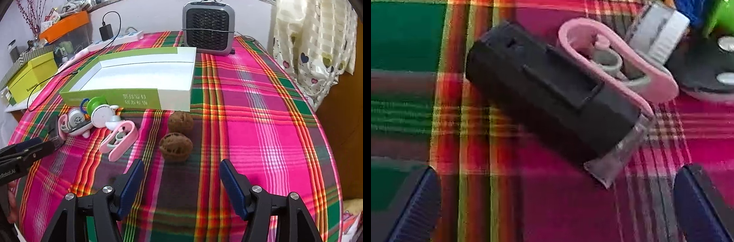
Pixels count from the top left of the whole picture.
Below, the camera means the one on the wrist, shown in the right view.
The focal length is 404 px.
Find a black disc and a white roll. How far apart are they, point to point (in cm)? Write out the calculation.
Black disc: at (721, 71), depth ≈ 14.9 cm
White roll: at (658, 27), depth ≈ 15.1 cm
Offset across the image ≈ 3.1 cm
Depth offset = 15.1 − 14.9 = 0.2 cm
Distance = √(offset across the image² + depth offset²) = √(3.1² + 0.2²) = 3.1 cm
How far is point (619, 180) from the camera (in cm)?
13.5
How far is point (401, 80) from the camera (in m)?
0.145
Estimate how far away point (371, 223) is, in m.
0.081
